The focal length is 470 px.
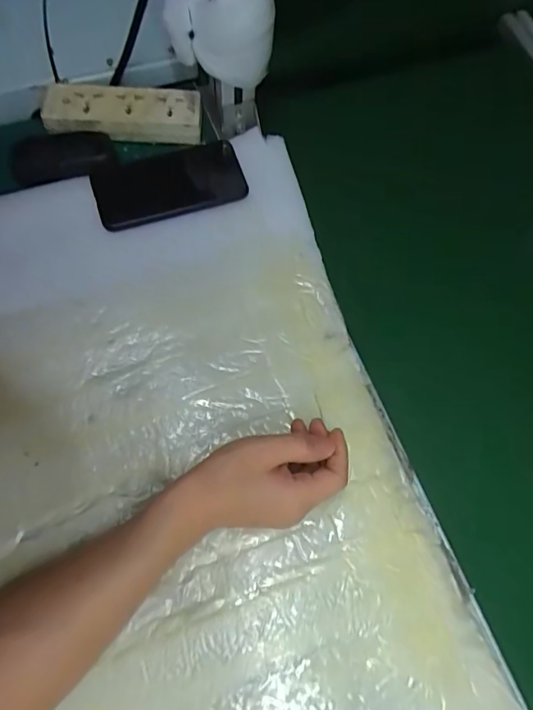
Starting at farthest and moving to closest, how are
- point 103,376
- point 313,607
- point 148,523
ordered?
point 103,376 → point 313,607 → point 148,523

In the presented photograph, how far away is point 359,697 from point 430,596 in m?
0.095

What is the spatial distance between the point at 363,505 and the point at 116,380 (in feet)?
0.820

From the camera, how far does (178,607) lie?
0.381 m

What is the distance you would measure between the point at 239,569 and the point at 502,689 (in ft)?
0.740

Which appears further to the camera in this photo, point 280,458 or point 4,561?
point 4,561

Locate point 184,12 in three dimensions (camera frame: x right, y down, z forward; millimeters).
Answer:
(-75, -315, 435)

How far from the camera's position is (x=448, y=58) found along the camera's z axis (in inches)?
25.67

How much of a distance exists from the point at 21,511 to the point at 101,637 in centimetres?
13.8

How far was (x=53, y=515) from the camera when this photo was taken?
404 millimetres

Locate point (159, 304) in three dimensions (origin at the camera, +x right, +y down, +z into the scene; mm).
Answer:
(-107, -51, 475)

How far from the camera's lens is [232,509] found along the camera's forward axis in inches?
13.67

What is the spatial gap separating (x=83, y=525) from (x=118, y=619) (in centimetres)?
9.6

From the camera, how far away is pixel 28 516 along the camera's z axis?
40.3 cm

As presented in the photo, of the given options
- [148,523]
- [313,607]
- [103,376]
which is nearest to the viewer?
[148,523]

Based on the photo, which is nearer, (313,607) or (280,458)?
(280,458)

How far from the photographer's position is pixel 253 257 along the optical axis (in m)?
0.499

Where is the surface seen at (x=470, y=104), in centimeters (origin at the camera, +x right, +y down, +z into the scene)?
(30.1, -37.0, 69.8)

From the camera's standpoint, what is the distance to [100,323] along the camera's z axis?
0.462 meters

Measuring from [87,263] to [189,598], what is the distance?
33.1cm

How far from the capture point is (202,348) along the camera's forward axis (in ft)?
1.509

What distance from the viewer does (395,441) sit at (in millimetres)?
445

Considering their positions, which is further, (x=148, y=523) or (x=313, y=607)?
(x=313, y=607)
